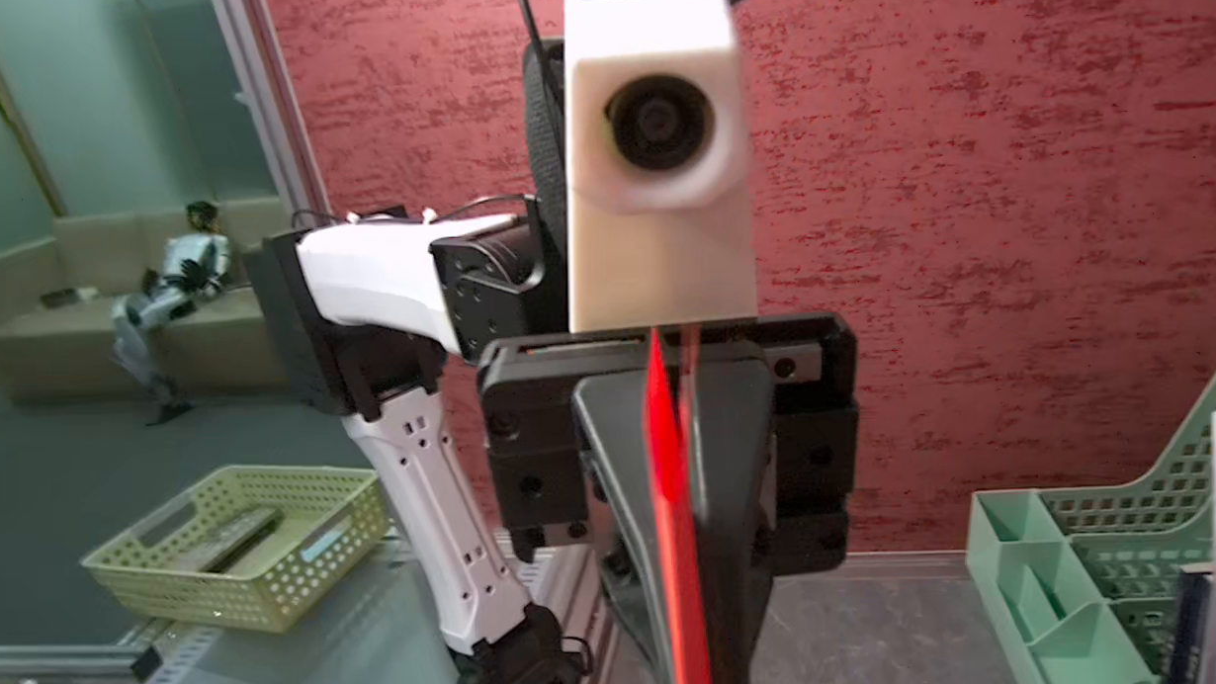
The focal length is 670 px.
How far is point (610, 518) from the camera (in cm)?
17.7
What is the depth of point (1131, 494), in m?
0.71
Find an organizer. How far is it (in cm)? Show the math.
Position in the image: (309, 560)
Opposite edges: (99, 547), (367, 551)
Apparent size = √((367 - 99)² + (551 - 547)²) = 268 px
Real size ≈ 32.6 cm
Depth = focal length × real size / apparent size = 670 × 32.6 / 268 = 81.5 cm
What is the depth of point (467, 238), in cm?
29.3
